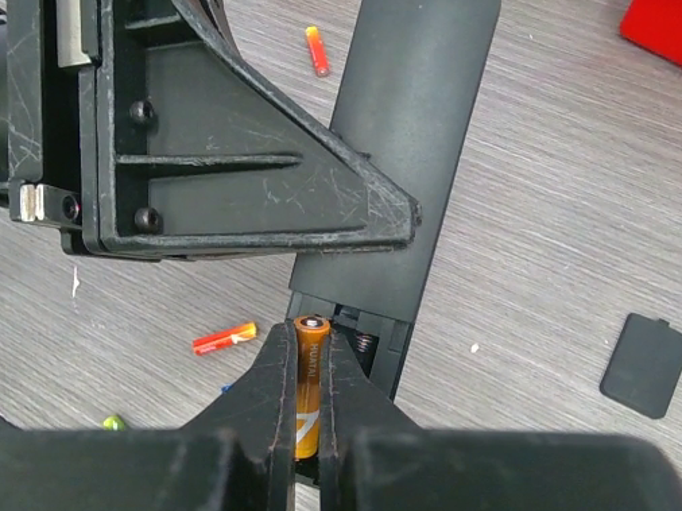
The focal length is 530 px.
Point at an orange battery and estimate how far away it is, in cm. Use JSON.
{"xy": [313, 328], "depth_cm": 14.1}
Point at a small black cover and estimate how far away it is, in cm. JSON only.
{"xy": [643, 374], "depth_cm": 31.6}
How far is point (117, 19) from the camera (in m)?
0.14
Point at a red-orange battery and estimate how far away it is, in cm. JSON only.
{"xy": [313, 37], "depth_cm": 41.3}
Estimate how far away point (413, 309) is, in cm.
14.5
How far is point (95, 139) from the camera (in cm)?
13.7
